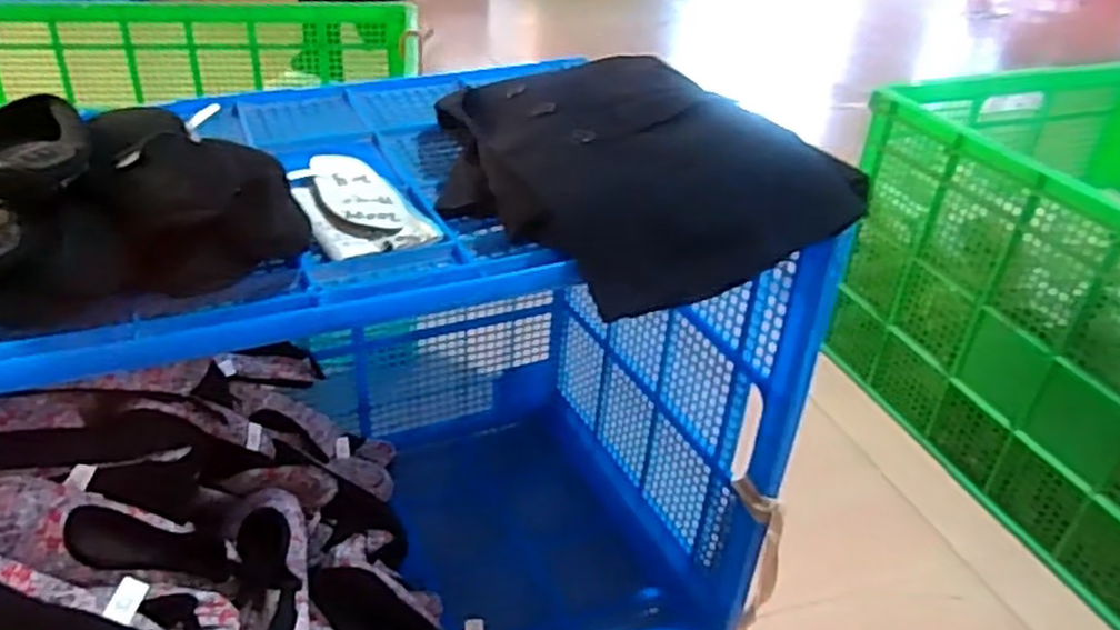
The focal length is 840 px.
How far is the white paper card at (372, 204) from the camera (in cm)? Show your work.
Edges: (287, 175), (443, 235)
Physical span ~ 16.2 cm
Span in pixels = sqrt((443 - 287)**2 + (235 - 175)**2) = 167 px
Distance from the camera = focal length * physical span / span in pixels = 840 * 16.2 / 167 = 81.5 cm
